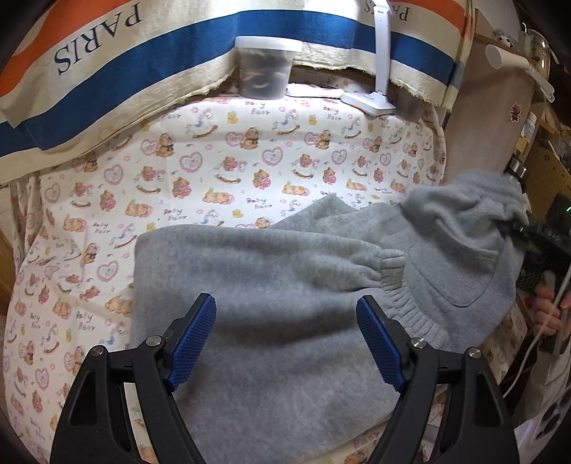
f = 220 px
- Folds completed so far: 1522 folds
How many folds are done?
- 1522 folds have been completed so far.
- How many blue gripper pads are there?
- Two
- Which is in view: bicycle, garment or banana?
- Garment
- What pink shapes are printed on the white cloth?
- Hearts
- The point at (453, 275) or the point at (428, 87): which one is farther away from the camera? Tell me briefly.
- It's the point at (428, 87).
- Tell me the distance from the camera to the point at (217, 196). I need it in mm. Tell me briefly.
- The camera is 328 mm from the point at (217, 196).
